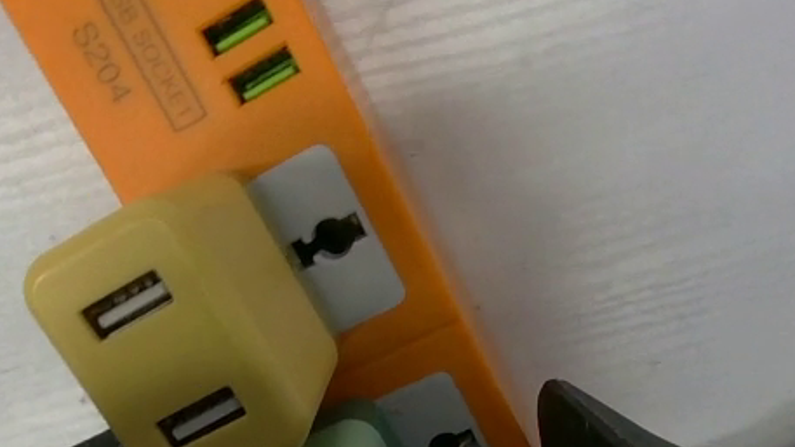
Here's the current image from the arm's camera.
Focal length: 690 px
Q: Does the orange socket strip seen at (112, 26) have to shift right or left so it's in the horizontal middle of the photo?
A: Right.
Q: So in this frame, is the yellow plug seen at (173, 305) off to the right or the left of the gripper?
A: Left.
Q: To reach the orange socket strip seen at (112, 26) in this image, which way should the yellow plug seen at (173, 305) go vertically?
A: Up.
